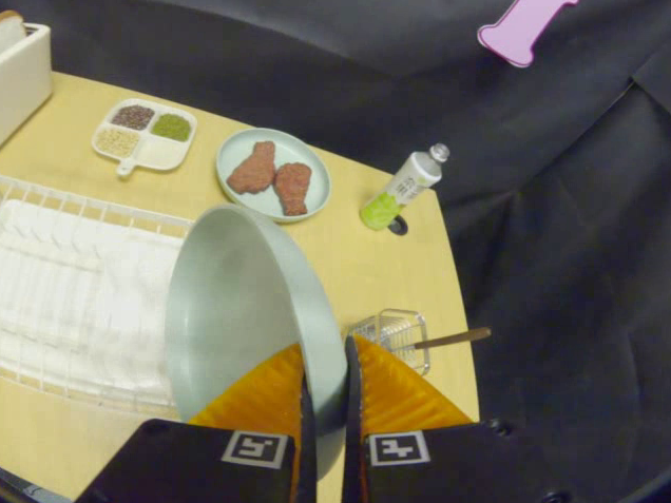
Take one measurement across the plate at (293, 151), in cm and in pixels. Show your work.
Physical span: about 21.9 cm
Edge pixels: (219, 148), (328, 199)
Span in the image = sqrt((328 - 219)^2 + (199 - 148)^2) = 120 px
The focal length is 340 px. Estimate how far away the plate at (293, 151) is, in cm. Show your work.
Depth = focal length * physical span / span in the image = 340 * 21.9 / 120 = 62.0 cm
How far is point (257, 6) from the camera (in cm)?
51.9
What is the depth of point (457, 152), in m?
0.850
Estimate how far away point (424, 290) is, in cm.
58.7
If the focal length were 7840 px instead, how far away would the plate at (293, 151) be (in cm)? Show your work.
Depth = focal length * physical span / span in the image = 7840 * 21.9 / 120 = 1430.8 cm
